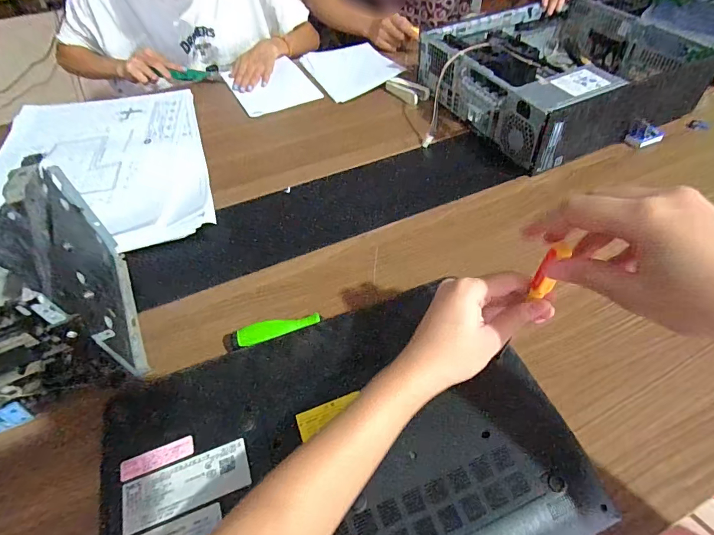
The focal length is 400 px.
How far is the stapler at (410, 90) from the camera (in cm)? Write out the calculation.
Edge pixels: (385, 82), (427, 100)
Actual size ≈ 8.8 cm
Size in pixels = √((427 - 385)² + (100 - 82)²) = 46 px
Depth = focal length · actual size / size in pixels = 400 · 8.8 / 46 = 76.5 cm
